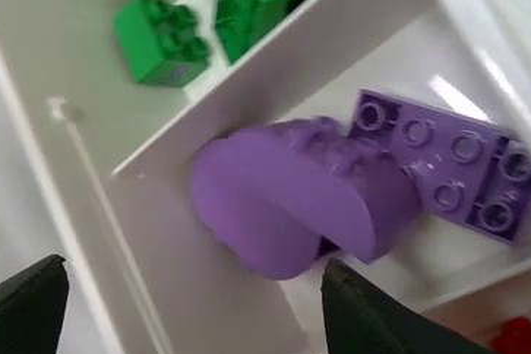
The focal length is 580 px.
1. I'm curious, is the rounded purple lego at 290,199 narrower than 7 centimeters?
A: No
B: Yes
B
2. In the picture, is the rounded purple lego at 290,199 further left or further right than the flat purple plate at 465,163?
A: left
B: right
A
